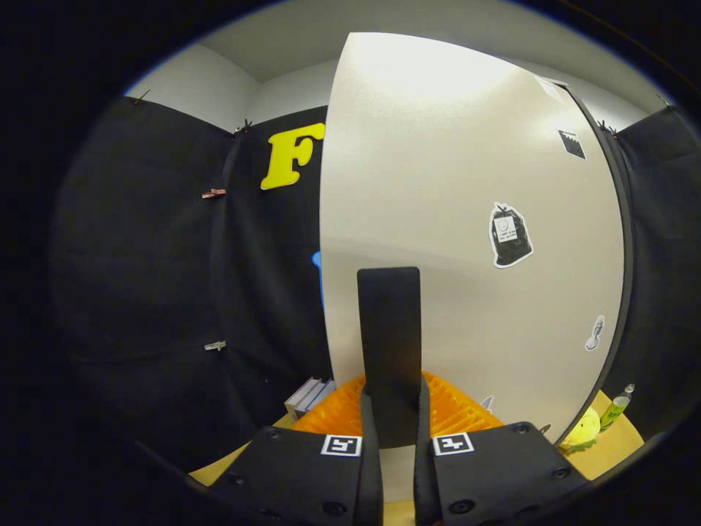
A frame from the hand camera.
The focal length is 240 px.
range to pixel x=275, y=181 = 84.9 centimetres.
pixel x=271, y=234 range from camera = 82.8 centimetres.
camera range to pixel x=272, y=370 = 77.7 centimetres.
